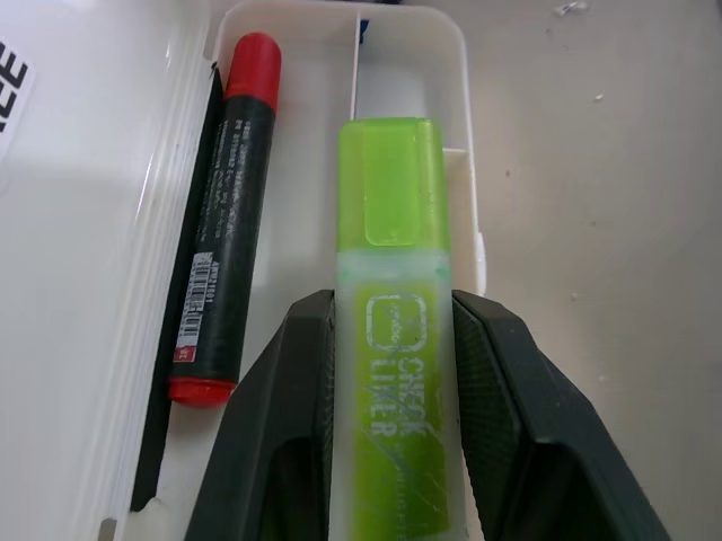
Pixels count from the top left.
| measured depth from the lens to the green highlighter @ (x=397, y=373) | 86 mm |
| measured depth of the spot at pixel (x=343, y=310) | 95 mm |
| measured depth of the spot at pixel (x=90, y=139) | 117 mm |
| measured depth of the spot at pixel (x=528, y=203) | 148 mm |
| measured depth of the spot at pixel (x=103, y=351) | 113 mm |
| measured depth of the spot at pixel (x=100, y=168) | 118 mm |
